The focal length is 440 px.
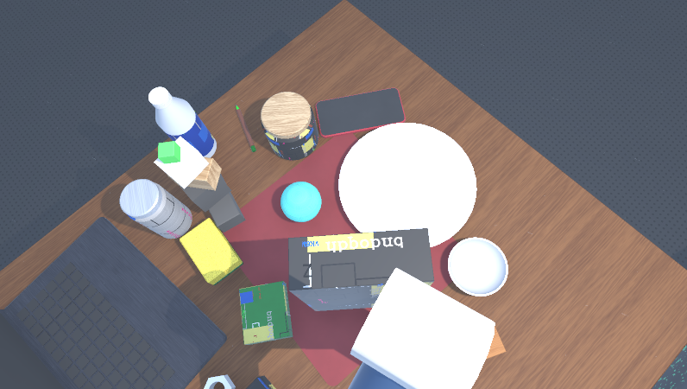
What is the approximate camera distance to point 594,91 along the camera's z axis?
1599 millimetres

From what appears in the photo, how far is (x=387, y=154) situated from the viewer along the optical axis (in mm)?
768

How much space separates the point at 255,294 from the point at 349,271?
0.260 metres

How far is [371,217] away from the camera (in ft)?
2.380

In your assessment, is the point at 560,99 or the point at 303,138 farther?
the point at 560,99

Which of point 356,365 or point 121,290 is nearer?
point 356,365

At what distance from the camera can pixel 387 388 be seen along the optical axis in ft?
0.891

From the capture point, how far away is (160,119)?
2.207 ft

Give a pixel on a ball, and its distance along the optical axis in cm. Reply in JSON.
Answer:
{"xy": [300, 201], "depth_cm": 68.4}

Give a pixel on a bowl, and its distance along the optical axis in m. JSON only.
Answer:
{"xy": [477, 266], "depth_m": 0.692}

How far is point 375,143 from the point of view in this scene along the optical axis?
30.17 inches

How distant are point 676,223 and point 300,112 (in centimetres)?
137.2

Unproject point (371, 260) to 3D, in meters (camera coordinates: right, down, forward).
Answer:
(0.030, 0.071, 0.471)

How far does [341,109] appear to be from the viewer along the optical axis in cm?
80.3

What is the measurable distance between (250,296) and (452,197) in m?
0.364

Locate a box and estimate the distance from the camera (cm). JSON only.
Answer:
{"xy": [355, 266], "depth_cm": 46.9}

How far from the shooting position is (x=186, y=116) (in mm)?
683

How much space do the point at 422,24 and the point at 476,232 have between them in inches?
50.14

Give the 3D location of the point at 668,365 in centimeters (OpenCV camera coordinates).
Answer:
(47.4, 24.9, 63.2)
